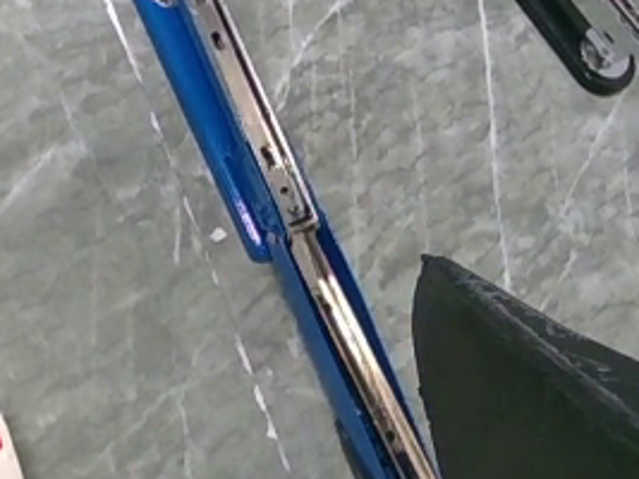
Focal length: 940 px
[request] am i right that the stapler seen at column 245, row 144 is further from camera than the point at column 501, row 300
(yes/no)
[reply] yes
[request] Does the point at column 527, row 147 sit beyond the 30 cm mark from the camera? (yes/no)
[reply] yes
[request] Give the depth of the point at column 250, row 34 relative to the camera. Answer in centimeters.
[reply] around 43.3 cm
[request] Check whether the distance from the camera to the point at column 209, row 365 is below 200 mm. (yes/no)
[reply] no
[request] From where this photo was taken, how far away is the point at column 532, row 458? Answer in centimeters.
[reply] around 10.5 cm
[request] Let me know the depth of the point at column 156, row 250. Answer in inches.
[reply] around 15.4 in
